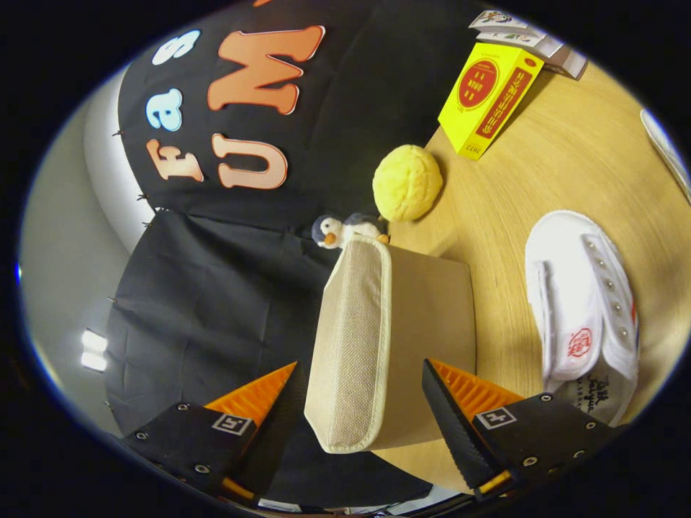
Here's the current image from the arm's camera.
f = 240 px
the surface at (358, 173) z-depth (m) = 0.754
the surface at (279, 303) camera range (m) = 1.064
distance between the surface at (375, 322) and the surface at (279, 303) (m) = 0.948
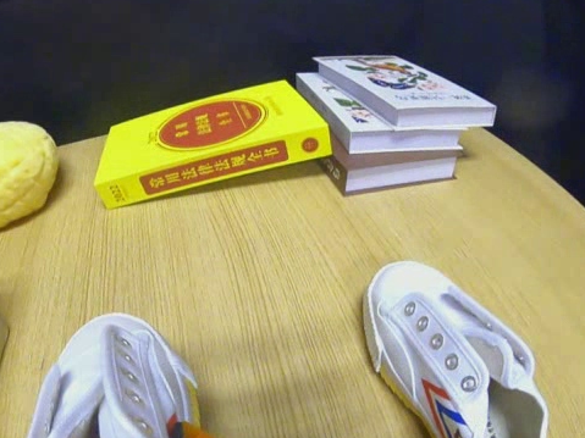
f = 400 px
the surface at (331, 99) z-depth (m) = 0.510
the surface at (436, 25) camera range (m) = 0.682
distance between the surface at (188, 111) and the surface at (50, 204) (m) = 0.232
